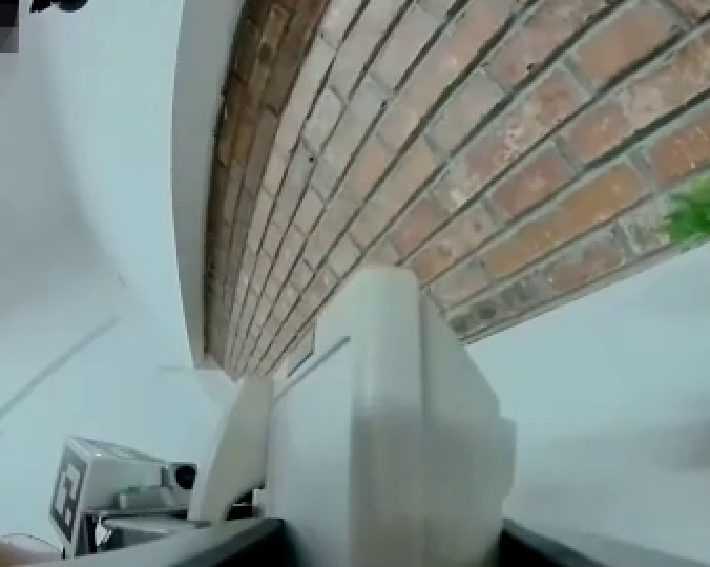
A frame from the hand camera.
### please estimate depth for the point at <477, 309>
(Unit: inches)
18.9 inches

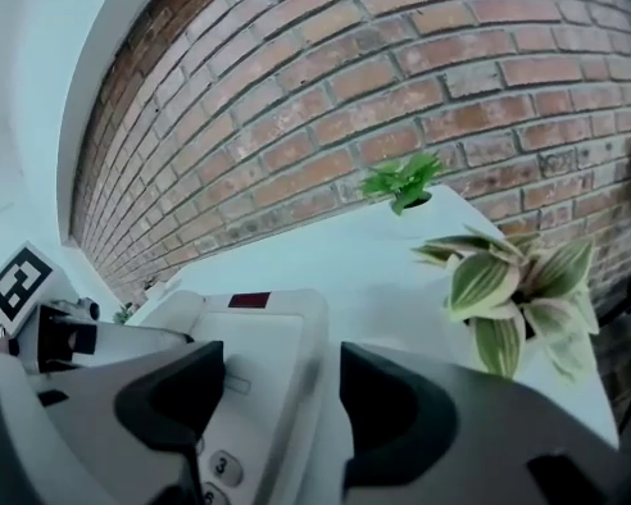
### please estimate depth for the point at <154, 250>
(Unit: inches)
24.7 inches

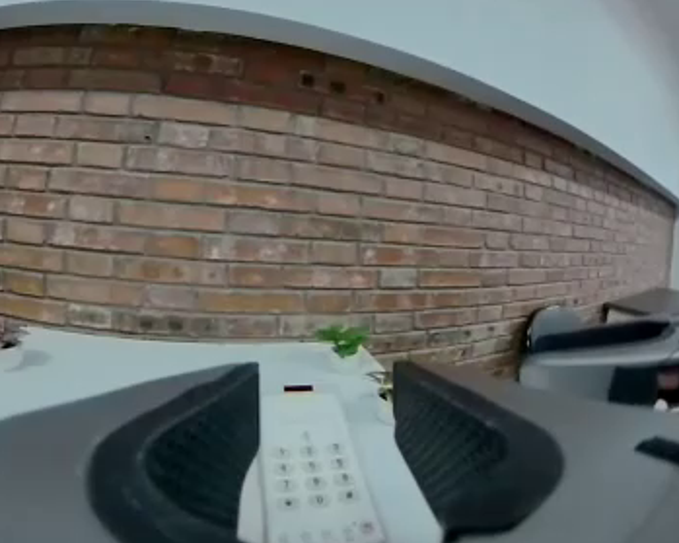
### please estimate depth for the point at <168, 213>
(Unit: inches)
21.3 inches

